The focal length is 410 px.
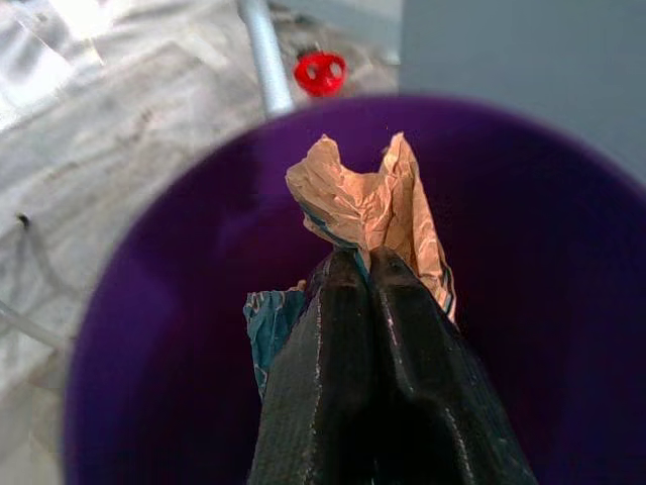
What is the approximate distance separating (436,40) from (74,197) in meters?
1.087

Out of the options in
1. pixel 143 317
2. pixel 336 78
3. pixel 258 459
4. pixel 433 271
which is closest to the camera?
pixel 258 459

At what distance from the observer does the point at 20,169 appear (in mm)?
1194

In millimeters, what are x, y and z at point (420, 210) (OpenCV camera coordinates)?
(28, -8, 119)

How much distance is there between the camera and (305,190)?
11.1cm

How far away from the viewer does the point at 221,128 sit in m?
1.128

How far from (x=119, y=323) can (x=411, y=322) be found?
0.191m

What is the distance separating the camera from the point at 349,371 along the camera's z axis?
60 millimetres

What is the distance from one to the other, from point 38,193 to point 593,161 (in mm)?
1300

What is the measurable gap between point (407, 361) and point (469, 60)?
0.276 meters

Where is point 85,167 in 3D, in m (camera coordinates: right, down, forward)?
(-0.666, -0.198, 1.145)

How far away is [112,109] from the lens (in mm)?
1264

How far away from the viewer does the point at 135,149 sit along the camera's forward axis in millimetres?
1145

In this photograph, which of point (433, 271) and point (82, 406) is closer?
point (433, 271)

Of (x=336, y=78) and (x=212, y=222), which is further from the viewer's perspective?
(x=336, y=78)

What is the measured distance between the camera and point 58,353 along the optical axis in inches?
33.74

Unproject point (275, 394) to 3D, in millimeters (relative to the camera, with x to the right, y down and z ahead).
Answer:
(-7, 24, 62)

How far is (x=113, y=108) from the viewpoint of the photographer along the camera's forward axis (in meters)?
1.266

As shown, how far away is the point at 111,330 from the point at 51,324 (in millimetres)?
853

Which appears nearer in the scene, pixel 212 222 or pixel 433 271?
pixel 433 271

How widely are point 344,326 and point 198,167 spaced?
0.644 feet

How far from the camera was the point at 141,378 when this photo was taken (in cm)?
21.9

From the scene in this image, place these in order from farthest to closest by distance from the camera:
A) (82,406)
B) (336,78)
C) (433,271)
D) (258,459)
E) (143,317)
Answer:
(336,78) > (143,317) > (82,406) > (433,271) > (258,459)
